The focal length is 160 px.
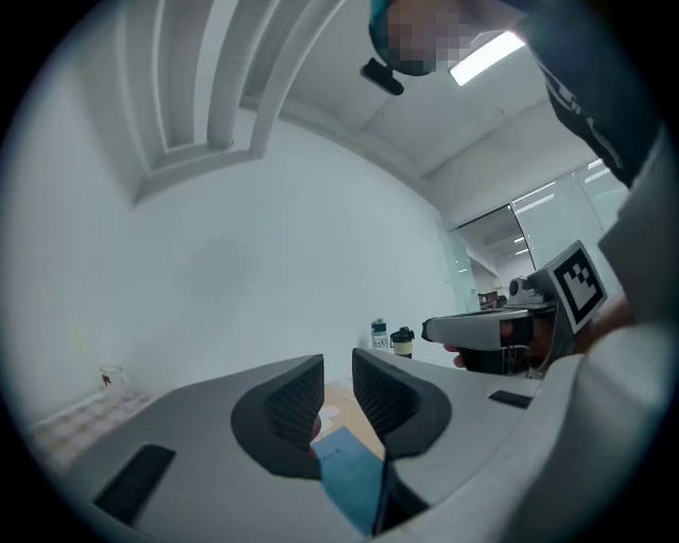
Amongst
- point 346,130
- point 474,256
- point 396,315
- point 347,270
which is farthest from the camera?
point 474,256

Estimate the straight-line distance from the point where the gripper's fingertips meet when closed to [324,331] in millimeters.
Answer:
611

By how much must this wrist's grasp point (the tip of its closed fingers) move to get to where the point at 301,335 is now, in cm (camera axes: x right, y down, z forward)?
(-16.3, 21.6, 51.0)

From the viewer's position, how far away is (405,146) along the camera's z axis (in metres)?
2.109

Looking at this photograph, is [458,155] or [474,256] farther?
[474,256]

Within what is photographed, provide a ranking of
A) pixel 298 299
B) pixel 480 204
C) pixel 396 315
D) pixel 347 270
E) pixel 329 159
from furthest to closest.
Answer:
1. pixel 480 204
2. pixel 329 159
3. pixel 396 315
4. pixel 347 270
5. pixel 298 299

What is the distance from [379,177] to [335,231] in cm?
93.1

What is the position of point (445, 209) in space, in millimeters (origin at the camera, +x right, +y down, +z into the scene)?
(1858, -1077, 2419)

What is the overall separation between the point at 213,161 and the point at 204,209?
0.306m

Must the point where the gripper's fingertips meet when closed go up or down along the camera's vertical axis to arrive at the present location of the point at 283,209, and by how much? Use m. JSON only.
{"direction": "up", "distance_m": 0.357}

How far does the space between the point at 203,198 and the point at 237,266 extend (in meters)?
0.360

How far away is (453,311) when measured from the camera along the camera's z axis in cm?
143.6

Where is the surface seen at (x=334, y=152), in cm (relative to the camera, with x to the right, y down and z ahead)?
(-4.0, -96.8, 113.0)

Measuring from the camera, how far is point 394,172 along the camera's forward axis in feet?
6.645

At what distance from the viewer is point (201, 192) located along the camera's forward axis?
0.536 m

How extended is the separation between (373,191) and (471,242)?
2.640m

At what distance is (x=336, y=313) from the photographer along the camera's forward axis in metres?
0.735

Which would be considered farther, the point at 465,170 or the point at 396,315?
the point at 465,170

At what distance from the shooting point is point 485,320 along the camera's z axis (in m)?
0.106

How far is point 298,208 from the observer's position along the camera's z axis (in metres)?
0.790

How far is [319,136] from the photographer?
1.101 m

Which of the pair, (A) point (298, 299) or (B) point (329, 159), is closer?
(A) point (298, 299)

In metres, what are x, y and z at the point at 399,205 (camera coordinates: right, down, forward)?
(0.573, -0.626, 1.416)

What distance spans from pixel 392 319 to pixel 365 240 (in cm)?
51.9

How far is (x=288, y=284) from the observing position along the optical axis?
0.652 metres

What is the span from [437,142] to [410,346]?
120.76 inches

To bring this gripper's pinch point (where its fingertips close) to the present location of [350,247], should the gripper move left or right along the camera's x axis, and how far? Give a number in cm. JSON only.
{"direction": "right", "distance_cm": 5.5}
